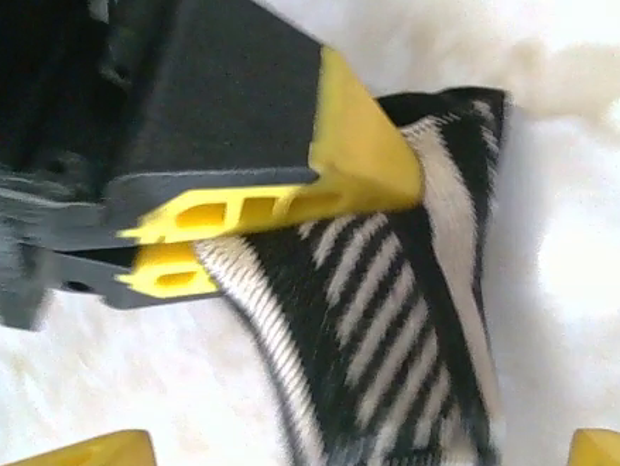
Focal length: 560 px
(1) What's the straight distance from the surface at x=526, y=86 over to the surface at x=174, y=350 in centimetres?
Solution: 16.7 centimetres
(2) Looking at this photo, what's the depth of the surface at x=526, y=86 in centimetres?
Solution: 16.4 centimetres
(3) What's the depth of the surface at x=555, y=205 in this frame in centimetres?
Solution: 15.6 centimetres
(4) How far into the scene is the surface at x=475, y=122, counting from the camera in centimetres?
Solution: 14.0 centimetres
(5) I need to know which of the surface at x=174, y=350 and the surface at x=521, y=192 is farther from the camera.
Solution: the surface at x=174, y=350
